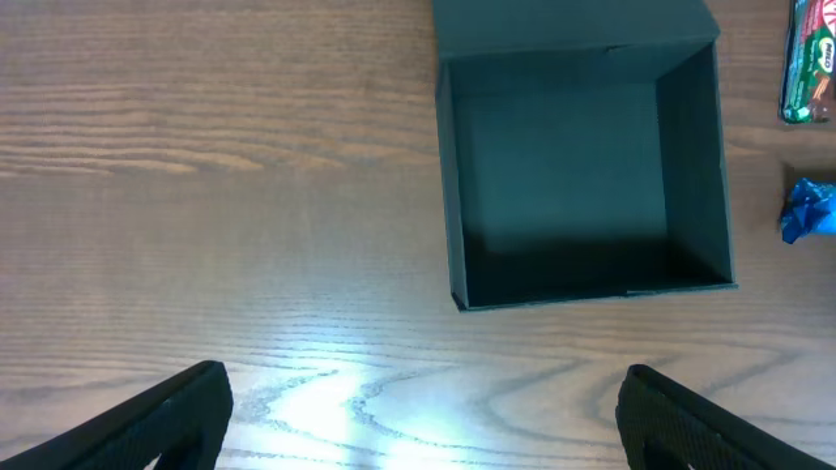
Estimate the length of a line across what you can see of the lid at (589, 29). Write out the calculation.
Actual size ~ 20.0 cm
Edges: (436, 29), (717, 29)
Size in the image = 717 - 436 = 281 px
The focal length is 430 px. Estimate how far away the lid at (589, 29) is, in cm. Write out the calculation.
Depth = focal length * actual size / size in the image = 430 * 20.0 / 281 = 30.6 cm
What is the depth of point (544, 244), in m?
0.38
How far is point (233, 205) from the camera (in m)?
0.38
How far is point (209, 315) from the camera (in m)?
0.38
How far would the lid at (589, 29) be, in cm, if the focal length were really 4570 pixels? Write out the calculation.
Depth = focal length * actual size / size in the image = 4570 * 20.0 / 281 = 325.3 cm
